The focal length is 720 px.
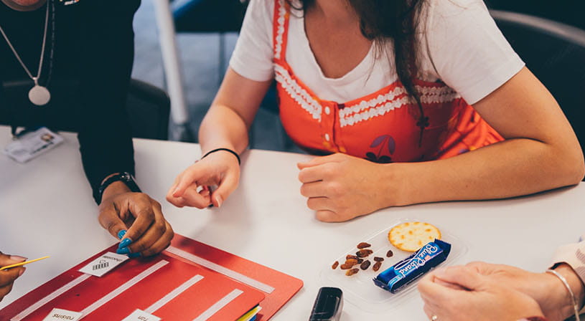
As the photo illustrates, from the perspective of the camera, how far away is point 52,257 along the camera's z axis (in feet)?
3.57

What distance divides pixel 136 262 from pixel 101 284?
2.5 inches

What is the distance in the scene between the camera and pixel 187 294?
0.94 m

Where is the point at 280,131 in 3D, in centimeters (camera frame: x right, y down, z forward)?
(-5, -12, 293)

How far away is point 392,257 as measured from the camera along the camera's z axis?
3.30 feet

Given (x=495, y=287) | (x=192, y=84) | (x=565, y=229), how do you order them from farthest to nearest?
(x=192, y=84) → (x=565, y=229) → (x=495, y=287)

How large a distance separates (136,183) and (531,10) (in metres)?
1.77

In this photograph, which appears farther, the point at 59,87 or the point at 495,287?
the point at 59,87

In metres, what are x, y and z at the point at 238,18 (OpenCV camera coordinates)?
(-0.20, -0.52, 2.63)

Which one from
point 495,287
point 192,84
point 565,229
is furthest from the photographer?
point 192,84

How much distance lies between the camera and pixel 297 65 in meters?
1.38

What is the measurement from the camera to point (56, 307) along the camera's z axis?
0.93m

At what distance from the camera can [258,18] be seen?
1.39 meters

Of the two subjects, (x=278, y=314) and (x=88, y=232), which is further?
(x=88, y=232)

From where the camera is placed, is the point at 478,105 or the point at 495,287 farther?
the point at 478,105

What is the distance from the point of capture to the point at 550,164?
3.62 ft

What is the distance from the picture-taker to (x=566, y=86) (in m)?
1.32

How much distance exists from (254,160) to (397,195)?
30cm

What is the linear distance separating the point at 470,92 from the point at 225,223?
17.9 inches

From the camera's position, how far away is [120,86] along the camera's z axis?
131 centimetres

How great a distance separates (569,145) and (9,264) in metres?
0.84

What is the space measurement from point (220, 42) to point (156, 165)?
209cm

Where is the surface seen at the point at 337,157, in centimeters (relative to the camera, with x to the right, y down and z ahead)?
(7, -1, 112)
